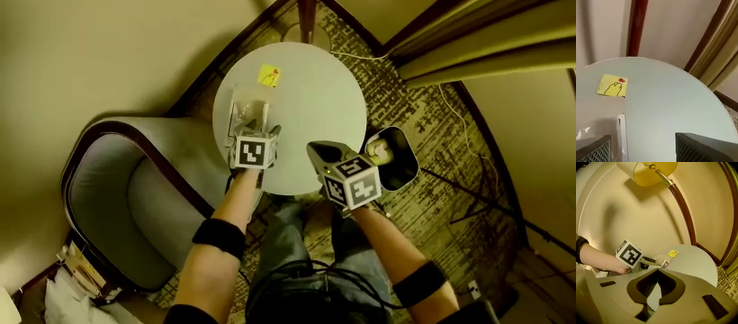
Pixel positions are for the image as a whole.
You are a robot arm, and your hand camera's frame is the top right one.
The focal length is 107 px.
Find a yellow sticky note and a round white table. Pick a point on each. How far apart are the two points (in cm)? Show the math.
Yellow sticky note: at (612, 87), depth: about 25.5 cm
Round white table: at (667, 107), depth: about 25.4 cm
Offset in the image plane: about 14.3 cm
Depth offset = 25.5 - 25.4 = 0.1 cm
Straight-line distance = sqrt(offset in the image plane^2 + depth offset^2) = sqrt(14.3^2 + 0.1^2) = 14.3 cm
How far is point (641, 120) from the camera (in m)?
0.22
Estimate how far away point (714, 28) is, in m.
0.52
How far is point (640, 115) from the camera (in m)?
0.23
